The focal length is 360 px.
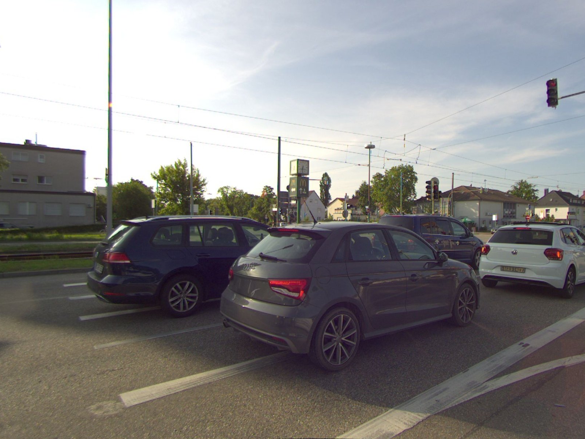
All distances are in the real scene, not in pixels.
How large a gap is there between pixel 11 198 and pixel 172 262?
194ft

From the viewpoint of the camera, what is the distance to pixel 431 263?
4540mm

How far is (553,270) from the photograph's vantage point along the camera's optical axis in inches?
260

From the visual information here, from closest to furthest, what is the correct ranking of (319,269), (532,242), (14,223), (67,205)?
(319,269)
(532,242)
(14,223)
(67,205)

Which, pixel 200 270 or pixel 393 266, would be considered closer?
pixel 393 266

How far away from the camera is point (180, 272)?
5.41 meters

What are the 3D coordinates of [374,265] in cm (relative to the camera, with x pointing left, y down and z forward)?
(-89, 48, 383)

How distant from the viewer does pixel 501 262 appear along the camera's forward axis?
23.9 ft

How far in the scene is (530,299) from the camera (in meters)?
6.37

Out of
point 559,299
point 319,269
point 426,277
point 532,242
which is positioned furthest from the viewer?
point 532,242

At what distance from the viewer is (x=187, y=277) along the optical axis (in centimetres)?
540

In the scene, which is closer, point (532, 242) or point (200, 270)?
point (200, 270)

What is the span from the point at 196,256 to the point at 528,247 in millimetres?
6321

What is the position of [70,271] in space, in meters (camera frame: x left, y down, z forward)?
(5.21, 1.17, 8.86)

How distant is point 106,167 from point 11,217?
2050 inches

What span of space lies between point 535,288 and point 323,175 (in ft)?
124

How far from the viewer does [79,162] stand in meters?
56.7

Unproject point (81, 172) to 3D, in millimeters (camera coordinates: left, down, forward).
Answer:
(31747, -6755, 56913)

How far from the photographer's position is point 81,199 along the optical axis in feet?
183

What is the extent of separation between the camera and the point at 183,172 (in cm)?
5284

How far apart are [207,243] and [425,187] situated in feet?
57.7

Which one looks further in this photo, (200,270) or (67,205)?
(67,205)

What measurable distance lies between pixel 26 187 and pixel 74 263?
53.5 metres
